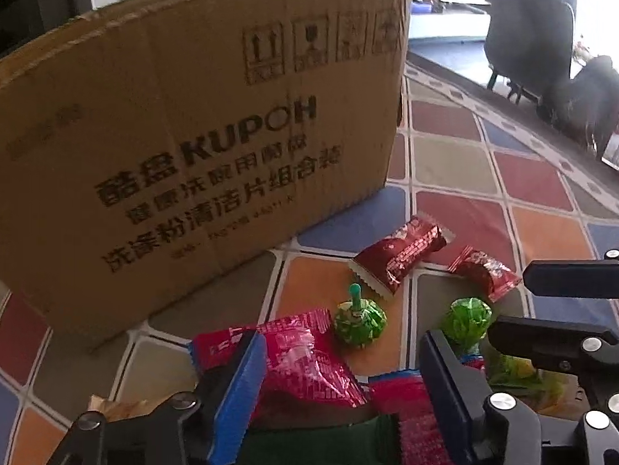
The green-wrapped lollipop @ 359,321 is the target; the vertical direction the cardboard box @ 169,134 needs to travel in the image is down.
direction to move the cardboard box @ 169,134 to reach the green-wrapped lollipop, left or right: right
